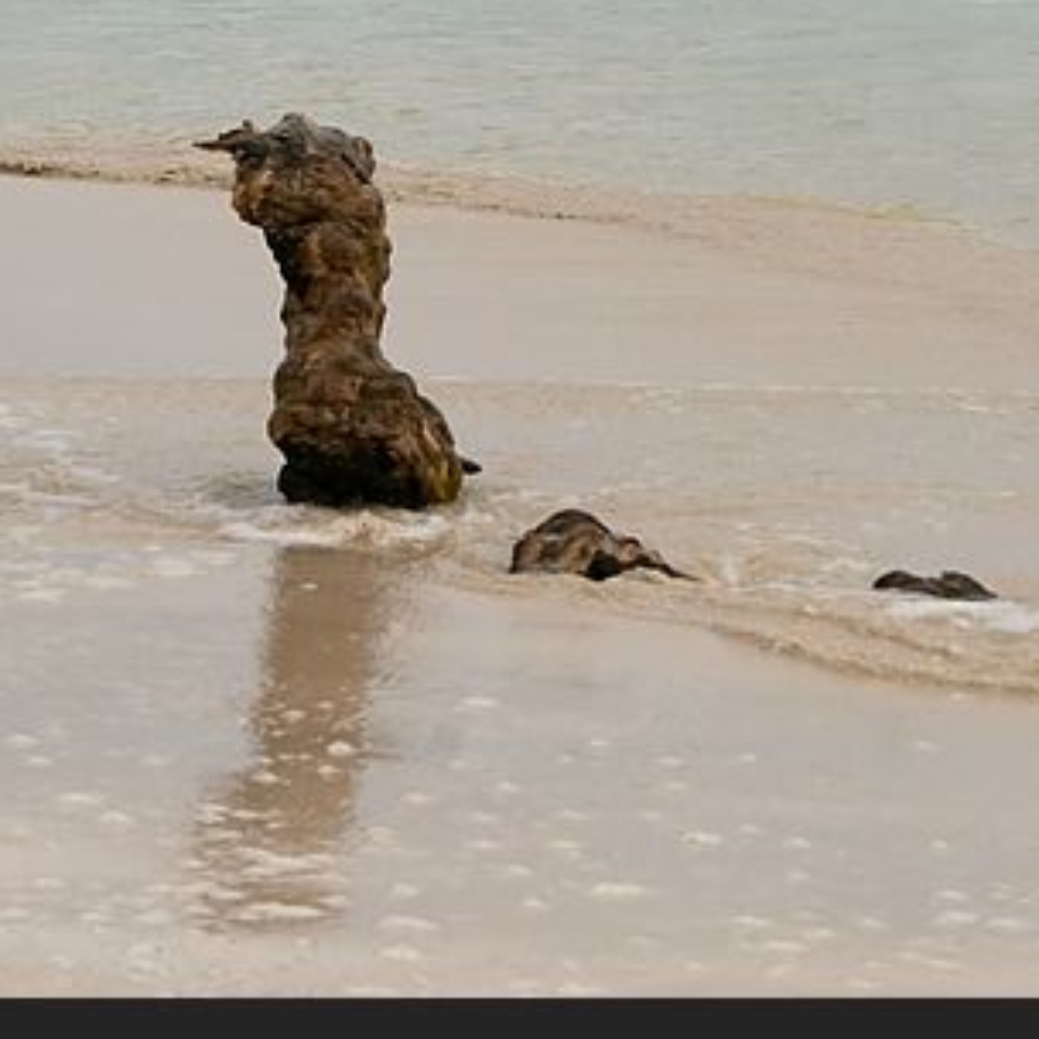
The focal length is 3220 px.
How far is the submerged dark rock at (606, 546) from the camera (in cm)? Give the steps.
Endpoints: (509, 558), (689, 575)
Actual span ~ 38.1 cm
Span in the image = sqrt((689 - 509)**2 + (575 - 558)**2) = 181 px
Distance = focal length * actual span / span in the image = 3220 * 38.1 / 181 = 677.8 cm
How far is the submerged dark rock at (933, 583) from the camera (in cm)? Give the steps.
Endpoints: (870, 584), (996, 591)
Actual span ~ 26.0 cm
Span in the image = sqrt((996 - 870)**2 + (591 - 584)**2) = 126 px
Distance = focal length * actual span / span in the image = 3220 * 26.0 / 126 = 664.4 cm
